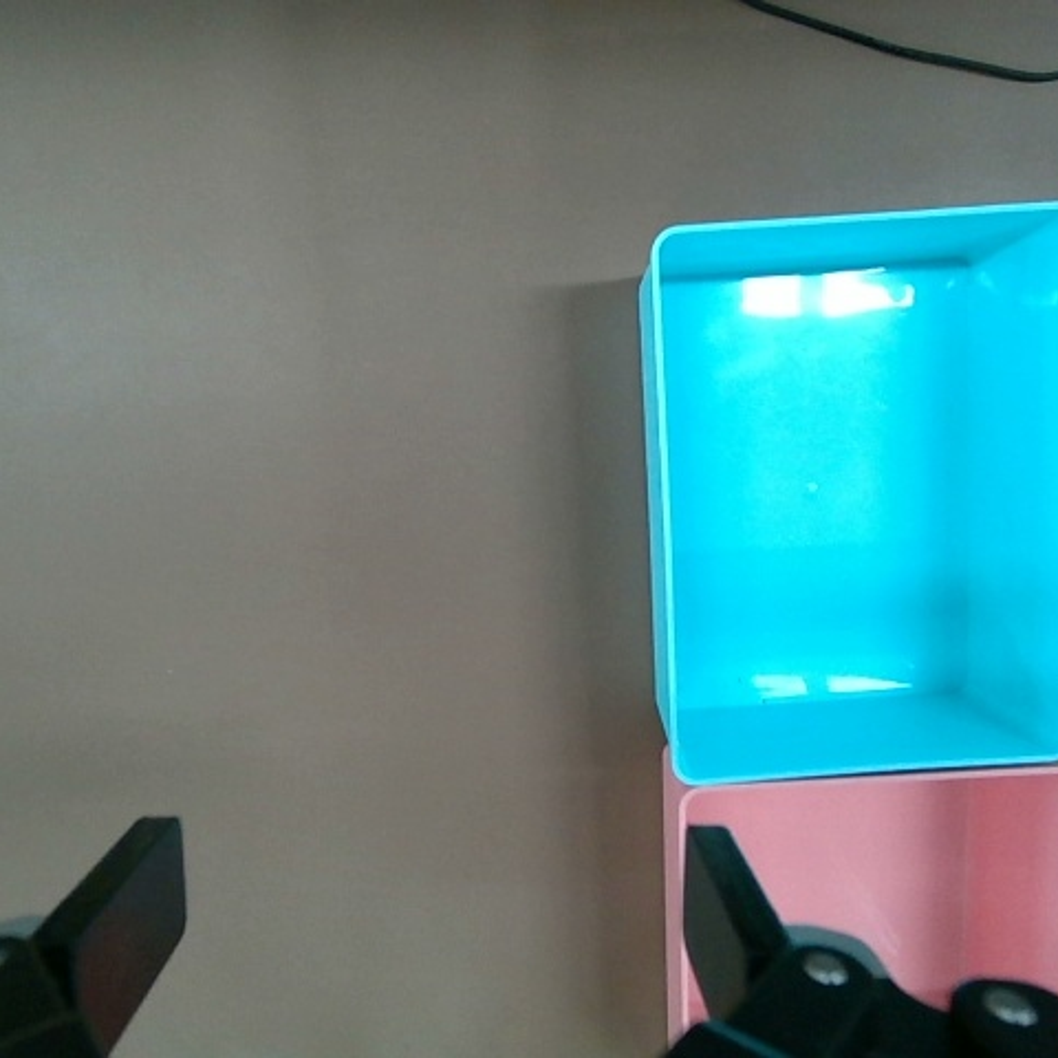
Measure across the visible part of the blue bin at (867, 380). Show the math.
Physical size ≈ 32.7 cm
Edge pixels: (862, 217), (885, 770)
Size in the image = √((885 − 862)² + (770 − 217)²) = 553 px
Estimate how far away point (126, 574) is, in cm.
59.4
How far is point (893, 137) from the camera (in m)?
0.556
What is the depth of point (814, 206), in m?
0.562
